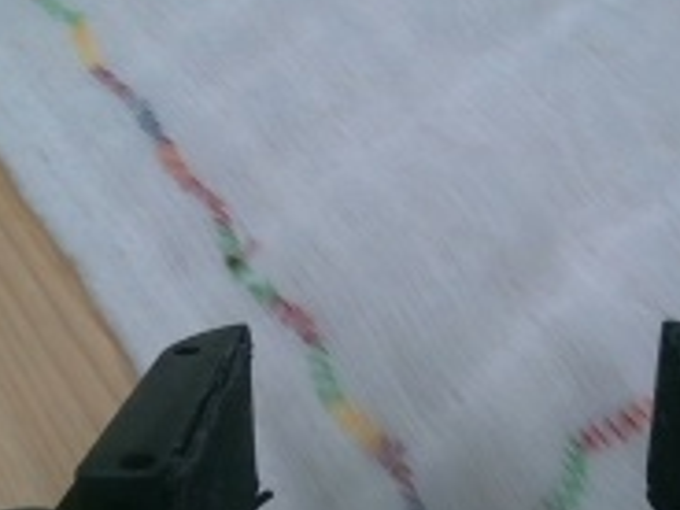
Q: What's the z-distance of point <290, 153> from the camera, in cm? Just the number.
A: 16.6
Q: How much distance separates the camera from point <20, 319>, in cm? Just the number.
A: 14.3
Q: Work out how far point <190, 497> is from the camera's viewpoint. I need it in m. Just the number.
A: 0.069
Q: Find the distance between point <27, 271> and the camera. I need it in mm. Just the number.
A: 148
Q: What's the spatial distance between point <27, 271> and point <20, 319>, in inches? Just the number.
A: 0.4
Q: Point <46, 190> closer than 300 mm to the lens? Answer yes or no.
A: Yes.
